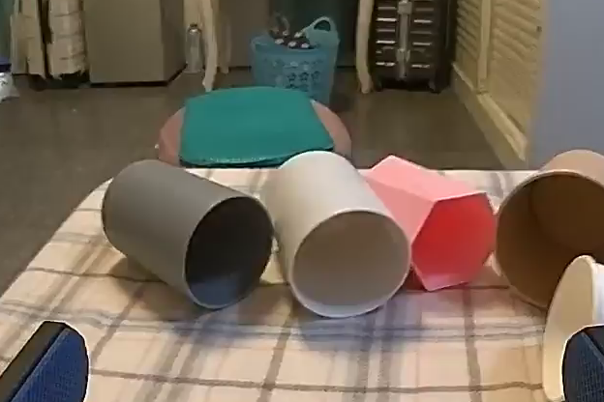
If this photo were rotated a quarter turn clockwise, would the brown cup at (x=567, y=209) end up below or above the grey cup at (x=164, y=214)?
below
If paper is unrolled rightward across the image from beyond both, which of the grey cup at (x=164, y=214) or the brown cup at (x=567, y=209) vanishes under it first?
the grey cup
